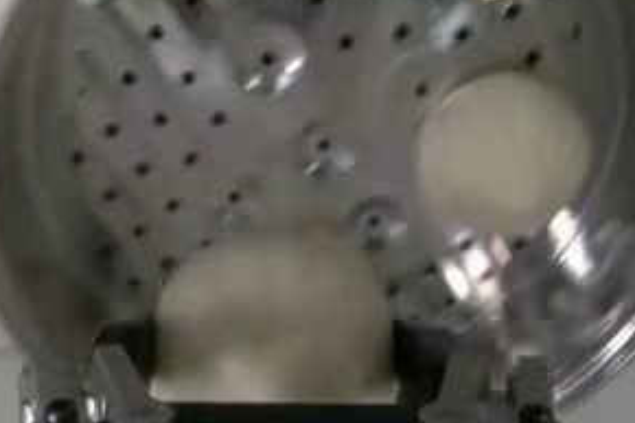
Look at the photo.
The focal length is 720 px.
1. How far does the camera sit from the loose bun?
Looks like 31.2 centimeters.
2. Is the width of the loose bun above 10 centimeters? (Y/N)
N
